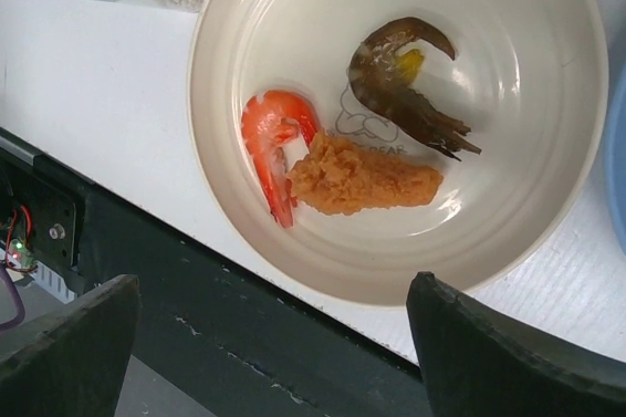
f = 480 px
Query: Could the fingertips reach the dark brown shrimp by traveling at most 0.08 m in a straight line? Write 1 for yes and 0 for no.
Result: 0
Query: Quick check: is the bowl at (x=295, y=8) on the right side of the gripper? Write 1 for yes and 0 for no.
Result: 1
Query: Vertical direction only, in the image: which way is the bowl at (x=295, y=8) from the dark brown shrimp, up or down?
Result: up
